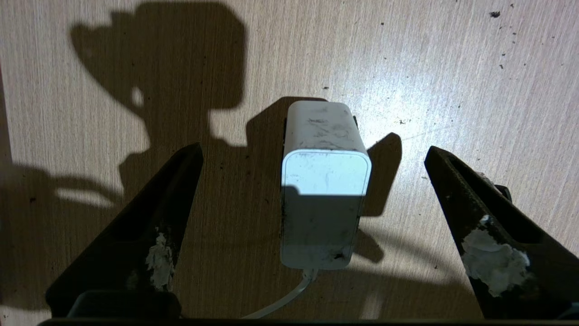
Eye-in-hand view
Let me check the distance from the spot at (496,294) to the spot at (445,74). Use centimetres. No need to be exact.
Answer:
10 centimetres
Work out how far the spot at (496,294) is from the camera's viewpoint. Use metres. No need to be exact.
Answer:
0.08 metres
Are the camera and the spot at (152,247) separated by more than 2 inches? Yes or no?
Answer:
yes
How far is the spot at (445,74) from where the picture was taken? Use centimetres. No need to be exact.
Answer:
14 centimetres
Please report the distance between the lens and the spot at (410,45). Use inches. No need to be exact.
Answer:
5 inches
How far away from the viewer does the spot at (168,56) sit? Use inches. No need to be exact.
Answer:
5 inches
